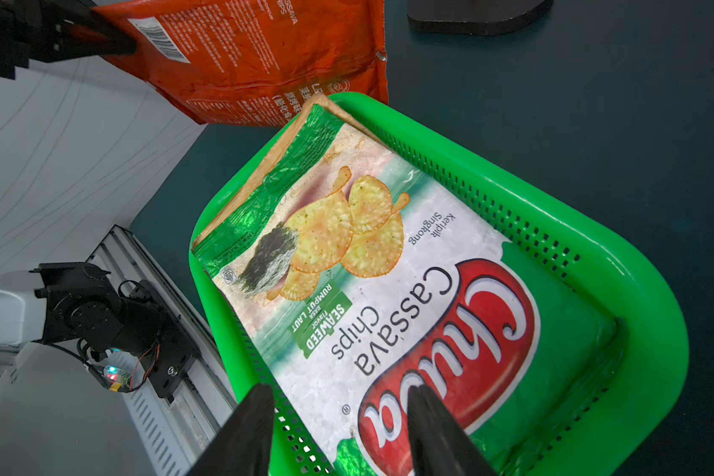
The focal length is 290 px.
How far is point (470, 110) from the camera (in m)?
0.386
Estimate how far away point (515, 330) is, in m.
0.176
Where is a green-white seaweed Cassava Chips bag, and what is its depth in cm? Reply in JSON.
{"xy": [380, 292], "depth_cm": 21.0}
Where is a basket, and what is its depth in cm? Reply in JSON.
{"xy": [584, 253], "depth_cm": 19.3}
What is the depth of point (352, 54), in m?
0.298
